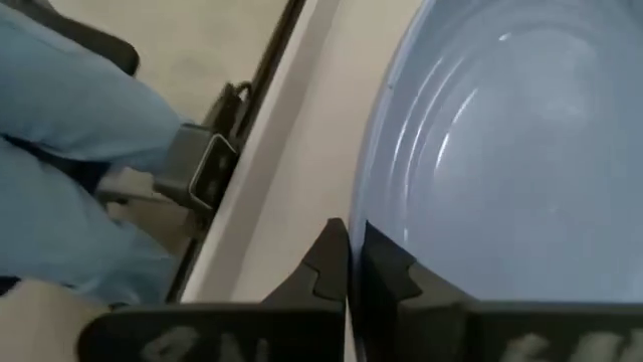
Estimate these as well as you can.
**Question:** Estimate the camera's range to the spot at (159, 130). Tell me briefly.
**Answer:** 20.7 inches from the camera.

**Question:** The spot at (570, 51) closer than 4 inches to the lens?
**Answer:** no

**Question:** From this vantage point, how far off is the spot at (542, 189)? Tell me briefly.
**Answer:** Estimated at 5.4 inches.

**Question:** Which is closer to the camera if you compare the spot at (298, 15) and the spot at (151, 132)? Answer in a sentence.
**Answer:** The spot at (298, 15) is closer to the camera.

**Question:** Say the depth of the spot at (303, 115). Tell me briefly.
**Answer:** Looks like 10.0 inches.

**Question:** the depth at the spot at (302, 129)? Tell me briefly.
**Answer:** 9.8 inches.

**Question:** The spot at (570, 51) to the spot at (151, 132), how far? Tell me briefly.
**Answer:** Close to 21.2 inches.

